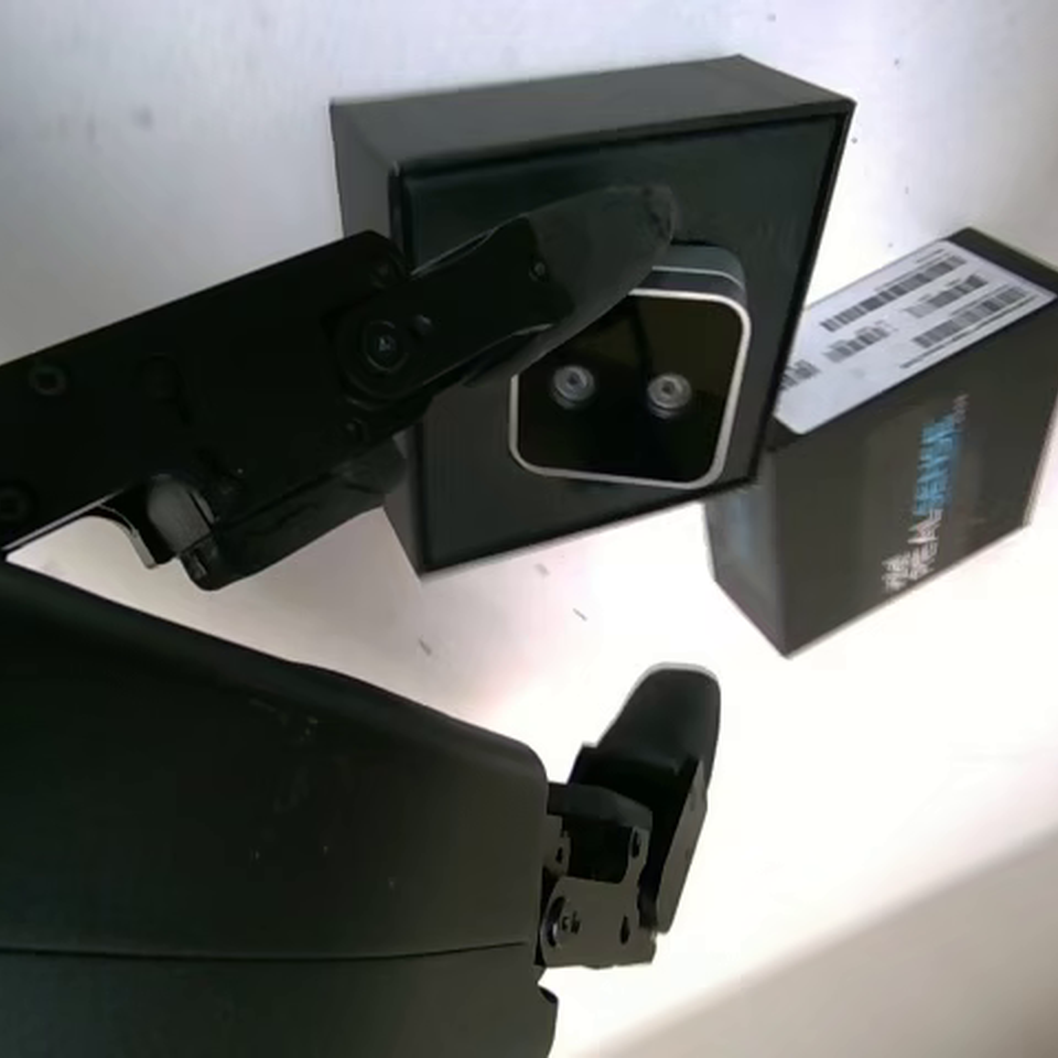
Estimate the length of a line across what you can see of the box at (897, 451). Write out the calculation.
Physical size: about 12.3 cm
Endpoints: (799, 646), (1003, 246)
Size in pixels = sqrt((1003 - 799)^2 + (646 - 246)^2) = 449 px
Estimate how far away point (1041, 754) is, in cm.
56.4
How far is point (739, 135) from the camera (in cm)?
14.9
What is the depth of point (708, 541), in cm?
27.4
